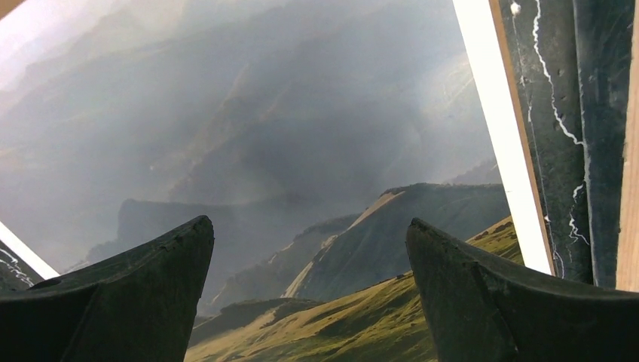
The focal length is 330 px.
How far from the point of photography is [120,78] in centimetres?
15.3

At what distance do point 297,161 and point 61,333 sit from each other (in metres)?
0.121

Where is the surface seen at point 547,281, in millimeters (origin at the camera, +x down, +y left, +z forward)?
(23, -56, 77)

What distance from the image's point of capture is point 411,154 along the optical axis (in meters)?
0.161

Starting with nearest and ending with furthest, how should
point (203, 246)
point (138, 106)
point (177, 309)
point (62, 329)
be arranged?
1. point (62, 329)
2. point (177, 309)
3. point (203, 246)
4. point (138, 106)

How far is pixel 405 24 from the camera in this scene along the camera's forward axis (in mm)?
133

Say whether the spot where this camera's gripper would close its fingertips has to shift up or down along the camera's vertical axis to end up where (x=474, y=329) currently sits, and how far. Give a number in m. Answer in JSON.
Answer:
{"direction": "down", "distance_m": 0.022}

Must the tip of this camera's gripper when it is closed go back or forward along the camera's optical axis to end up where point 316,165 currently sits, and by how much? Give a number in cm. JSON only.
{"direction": "forward", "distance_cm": 1.9}

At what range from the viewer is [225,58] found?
0.475 feet

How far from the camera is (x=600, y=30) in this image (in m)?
0.133

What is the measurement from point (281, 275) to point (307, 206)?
56 mm

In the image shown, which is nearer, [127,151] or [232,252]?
[127,151]

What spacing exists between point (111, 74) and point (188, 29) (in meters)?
0.045

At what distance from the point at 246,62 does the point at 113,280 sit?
10.4 cm

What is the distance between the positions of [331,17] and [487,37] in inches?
2.56

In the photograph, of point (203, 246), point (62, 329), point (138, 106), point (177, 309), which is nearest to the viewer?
point (62, 329)

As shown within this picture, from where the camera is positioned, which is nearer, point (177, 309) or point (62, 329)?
point (62, 329)

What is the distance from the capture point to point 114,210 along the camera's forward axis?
191 mm

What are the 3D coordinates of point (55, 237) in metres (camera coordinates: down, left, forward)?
(0.034, 0.165, 0.206)

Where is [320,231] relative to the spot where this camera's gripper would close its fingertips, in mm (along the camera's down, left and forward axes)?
(9, -6, 39)

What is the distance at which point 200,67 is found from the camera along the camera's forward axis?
148 millimetres

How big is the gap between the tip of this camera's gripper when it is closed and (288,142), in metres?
0.042

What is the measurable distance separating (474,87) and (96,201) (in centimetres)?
21.1

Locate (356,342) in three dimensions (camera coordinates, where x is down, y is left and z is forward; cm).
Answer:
(11.4, -3.0, 23.4)

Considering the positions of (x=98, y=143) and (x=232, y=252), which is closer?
(x=98, y=143)

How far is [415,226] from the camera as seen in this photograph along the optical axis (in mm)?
138

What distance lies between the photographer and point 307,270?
0.204 metres
